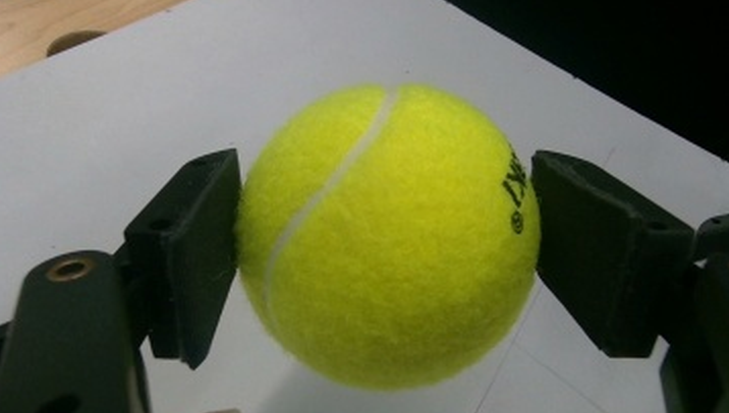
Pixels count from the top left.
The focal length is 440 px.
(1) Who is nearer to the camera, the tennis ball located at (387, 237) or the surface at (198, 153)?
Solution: tennis ball located at (387, 237)
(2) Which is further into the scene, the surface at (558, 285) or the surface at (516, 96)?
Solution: surface at (516, 96)
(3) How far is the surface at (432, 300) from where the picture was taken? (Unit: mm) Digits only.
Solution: 84
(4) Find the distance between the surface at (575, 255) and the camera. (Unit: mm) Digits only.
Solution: 93
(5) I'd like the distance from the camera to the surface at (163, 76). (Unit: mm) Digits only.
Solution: 267
